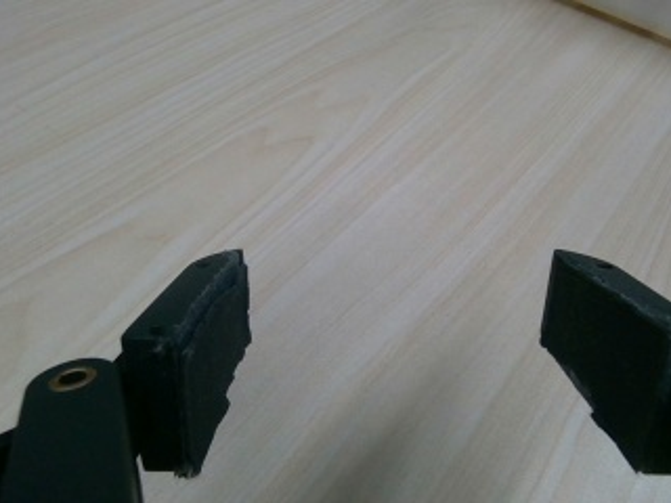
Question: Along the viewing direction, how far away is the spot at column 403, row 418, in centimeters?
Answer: 14.4 cm

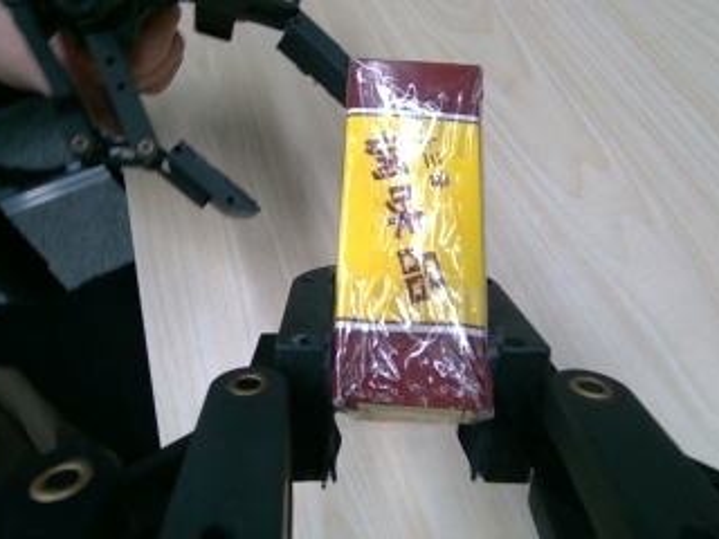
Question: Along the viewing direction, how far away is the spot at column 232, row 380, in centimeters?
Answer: 7.1 cm

